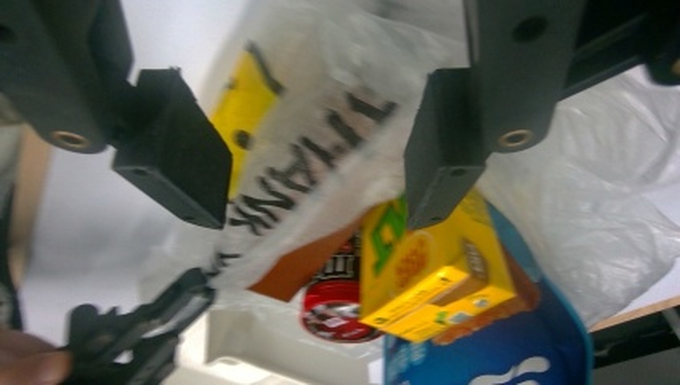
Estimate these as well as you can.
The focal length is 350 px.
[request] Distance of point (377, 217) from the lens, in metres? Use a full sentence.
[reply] The z-distance from the camera to point (377, 217) is 0.202 m.
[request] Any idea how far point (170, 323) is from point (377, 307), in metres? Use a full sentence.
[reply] The vector from point (170, 323) to point (377, 307) has a length of 0.171 m.
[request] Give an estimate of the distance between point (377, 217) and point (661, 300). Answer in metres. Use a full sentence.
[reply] As the crow flies, point (377, 217) to point (661, 300) is 0.323 m.
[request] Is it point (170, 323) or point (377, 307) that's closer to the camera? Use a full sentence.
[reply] Weighing point (170, 323) against point (377, 307) for camera distance, the nearer is point (377, 307).
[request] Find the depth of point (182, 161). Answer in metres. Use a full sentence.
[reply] Measured from the camera, point (182, 161) is 0.086 m away.
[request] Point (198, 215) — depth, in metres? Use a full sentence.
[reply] The camera is separated from point (198, 215) by 0.098 m.
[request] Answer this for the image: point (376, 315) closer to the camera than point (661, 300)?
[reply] yes
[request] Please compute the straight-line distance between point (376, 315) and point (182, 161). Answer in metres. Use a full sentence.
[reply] The segment joining point (376, 315) and point (182, 161) has a length of 0.119 m.
